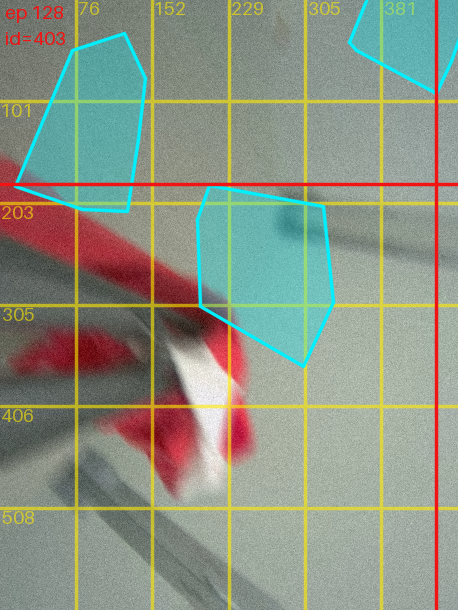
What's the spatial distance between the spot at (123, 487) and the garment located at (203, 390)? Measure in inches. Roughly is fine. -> approximately 24 inches
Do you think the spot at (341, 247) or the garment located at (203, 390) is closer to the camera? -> the garment located at (203, 390)
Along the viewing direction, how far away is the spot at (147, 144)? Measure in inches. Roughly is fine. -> approximately 12 inches
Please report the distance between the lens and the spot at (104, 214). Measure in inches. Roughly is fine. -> approximately 11 inches
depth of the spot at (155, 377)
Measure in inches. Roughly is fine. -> approximately 3 inches
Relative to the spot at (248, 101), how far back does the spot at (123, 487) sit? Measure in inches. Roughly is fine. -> approximately 5 inches
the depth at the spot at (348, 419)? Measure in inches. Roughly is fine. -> approximately 24 inches
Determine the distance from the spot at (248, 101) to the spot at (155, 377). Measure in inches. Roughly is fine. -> approximately 18 inches
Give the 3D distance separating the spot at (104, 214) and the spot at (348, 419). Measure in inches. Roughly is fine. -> approximately 22 inches
